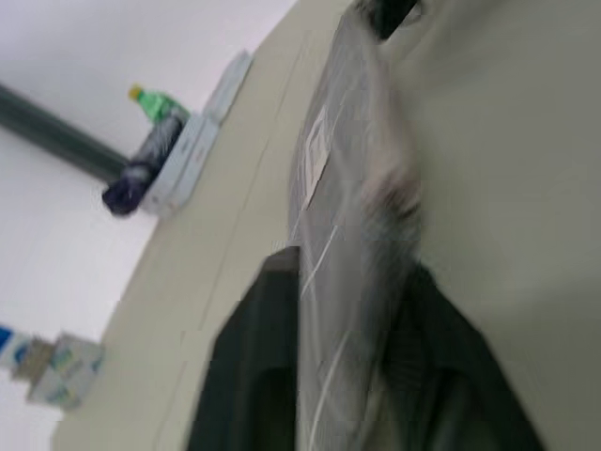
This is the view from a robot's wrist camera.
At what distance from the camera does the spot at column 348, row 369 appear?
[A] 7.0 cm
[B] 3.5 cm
A
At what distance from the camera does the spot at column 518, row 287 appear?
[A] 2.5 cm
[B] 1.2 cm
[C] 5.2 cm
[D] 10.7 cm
D
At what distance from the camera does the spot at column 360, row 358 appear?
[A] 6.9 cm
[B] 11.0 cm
A
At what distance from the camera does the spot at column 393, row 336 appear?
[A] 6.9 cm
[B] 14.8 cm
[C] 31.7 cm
A
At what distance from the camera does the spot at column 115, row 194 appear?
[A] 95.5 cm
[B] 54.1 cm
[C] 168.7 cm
B
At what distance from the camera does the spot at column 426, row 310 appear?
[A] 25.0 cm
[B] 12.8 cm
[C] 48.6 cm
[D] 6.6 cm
D
